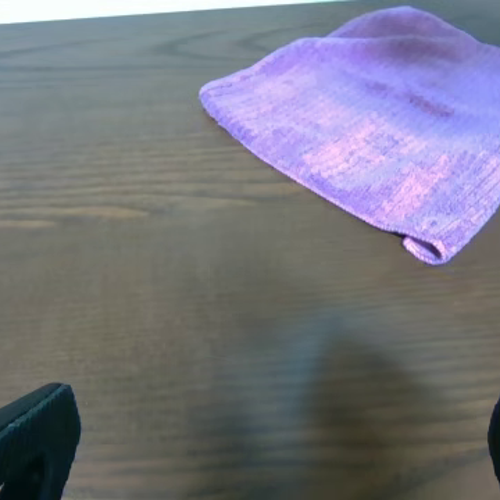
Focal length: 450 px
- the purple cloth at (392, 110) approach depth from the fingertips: 33 centimetres.
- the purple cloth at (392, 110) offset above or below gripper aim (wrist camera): Up by 1 centimetre.
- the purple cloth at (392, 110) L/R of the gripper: Right.
